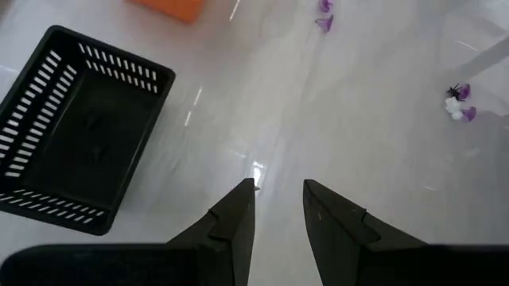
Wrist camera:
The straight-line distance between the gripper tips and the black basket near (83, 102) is 25.1 centimeters.
